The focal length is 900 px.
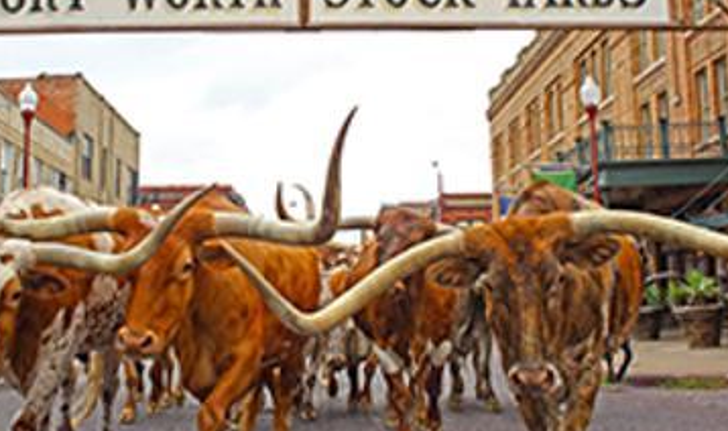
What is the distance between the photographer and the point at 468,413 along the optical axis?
33.1 ft

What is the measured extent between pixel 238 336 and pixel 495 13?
9.23 m

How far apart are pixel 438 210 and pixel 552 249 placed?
117 feet

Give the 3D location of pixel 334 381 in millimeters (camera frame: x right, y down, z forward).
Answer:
(-390, 2150, 11726)

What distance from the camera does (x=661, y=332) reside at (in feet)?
82.1

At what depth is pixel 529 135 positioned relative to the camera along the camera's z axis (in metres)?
42.8

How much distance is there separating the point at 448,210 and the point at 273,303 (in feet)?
138

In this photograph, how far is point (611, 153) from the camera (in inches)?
1136

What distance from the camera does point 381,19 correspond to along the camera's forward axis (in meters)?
13.4

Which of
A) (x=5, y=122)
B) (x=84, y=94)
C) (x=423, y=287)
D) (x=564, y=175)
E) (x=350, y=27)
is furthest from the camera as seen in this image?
(x=84, y=94)

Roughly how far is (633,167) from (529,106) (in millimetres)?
20154

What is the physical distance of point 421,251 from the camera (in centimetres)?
514

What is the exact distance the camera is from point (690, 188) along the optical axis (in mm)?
24151

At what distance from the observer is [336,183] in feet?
16.0

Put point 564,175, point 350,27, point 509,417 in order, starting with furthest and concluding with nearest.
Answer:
point 564,175 > point 350,27 > point 509,417

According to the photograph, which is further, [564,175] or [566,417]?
[564,175]

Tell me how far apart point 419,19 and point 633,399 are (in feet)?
20.1

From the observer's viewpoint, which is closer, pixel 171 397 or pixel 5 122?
pixel 171 397

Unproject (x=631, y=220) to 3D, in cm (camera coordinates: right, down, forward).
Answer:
(149, 3, 515)

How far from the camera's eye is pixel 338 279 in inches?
398

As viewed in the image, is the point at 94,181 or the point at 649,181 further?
the point at 94,181

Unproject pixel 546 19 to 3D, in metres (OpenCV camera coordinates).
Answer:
(2.72, -2.95, 13.65)

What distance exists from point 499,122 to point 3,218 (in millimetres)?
44029
